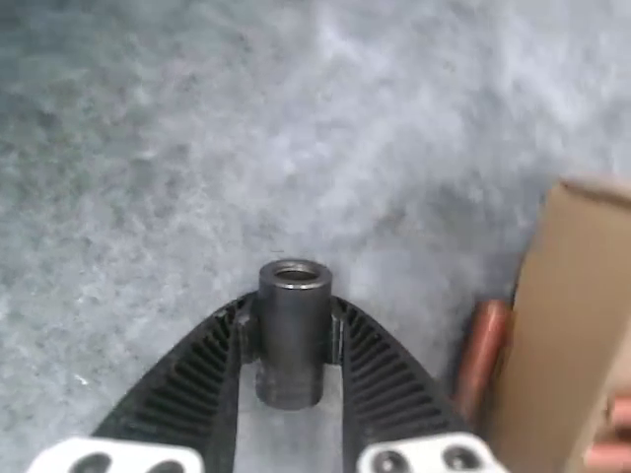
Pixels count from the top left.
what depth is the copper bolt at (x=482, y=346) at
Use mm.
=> 128
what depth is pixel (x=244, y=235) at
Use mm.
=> 114
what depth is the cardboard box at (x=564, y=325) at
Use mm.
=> 110
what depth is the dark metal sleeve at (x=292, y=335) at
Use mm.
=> 107
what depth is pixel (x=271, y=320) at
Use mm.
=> 107
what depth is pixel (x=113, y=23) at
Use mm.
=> 97
